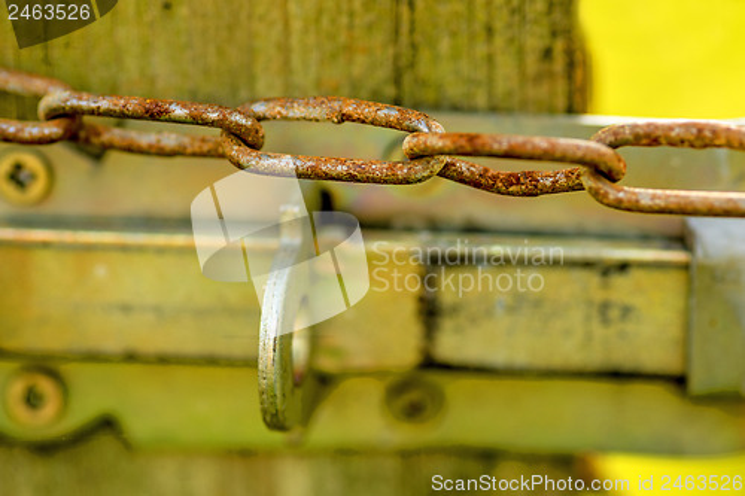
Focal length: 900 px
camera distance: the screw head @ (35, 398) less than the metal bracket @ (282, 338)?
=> No.
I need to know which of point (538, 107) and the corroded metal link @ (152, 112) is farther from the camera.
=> point (538, 107)
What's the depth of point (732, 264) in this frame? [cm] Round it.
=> 14
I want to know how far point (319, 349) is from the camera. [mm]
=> 143
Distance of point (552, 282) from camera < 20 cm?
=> Yes.
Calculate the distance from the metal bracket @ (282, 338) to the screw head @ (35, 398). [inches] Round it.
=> 2
